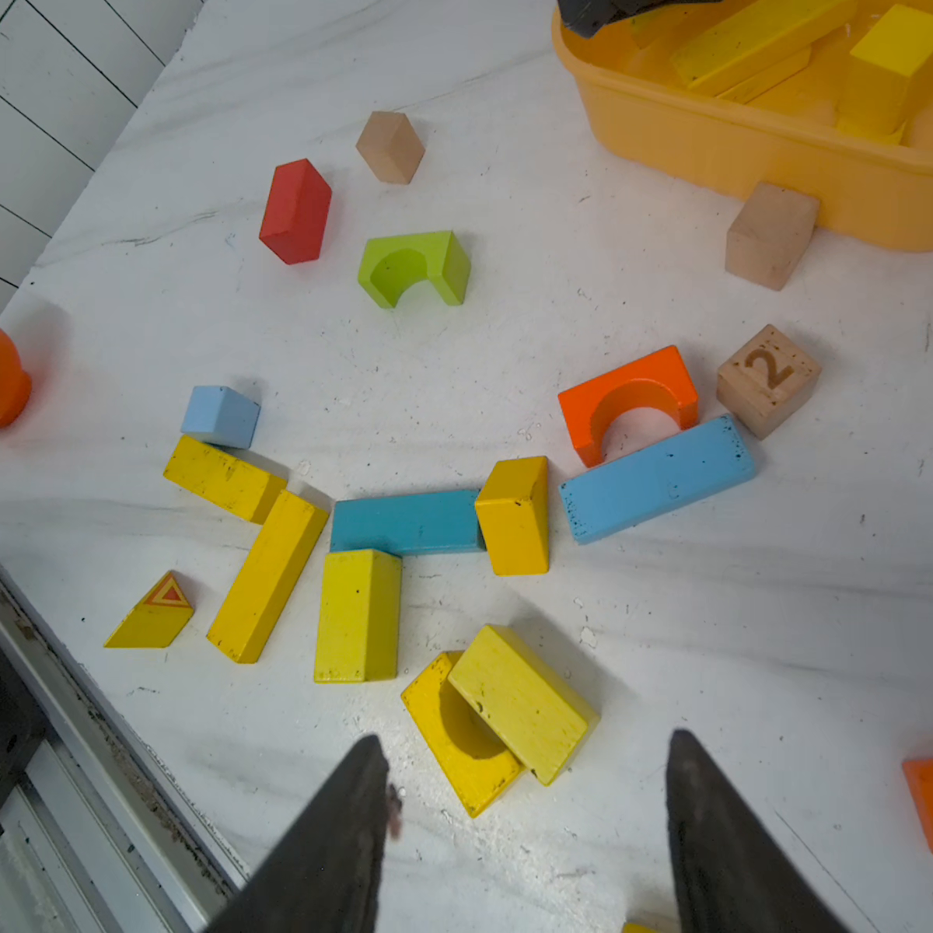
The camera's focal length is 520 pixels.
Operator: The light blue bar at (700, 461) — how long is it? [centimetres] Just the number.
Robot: 8.6
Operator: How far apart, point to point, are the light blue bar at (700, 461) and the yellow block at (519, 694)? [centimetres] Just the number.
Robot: 12.5
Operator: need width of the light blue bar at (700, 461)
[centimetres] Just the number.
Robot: 2.9
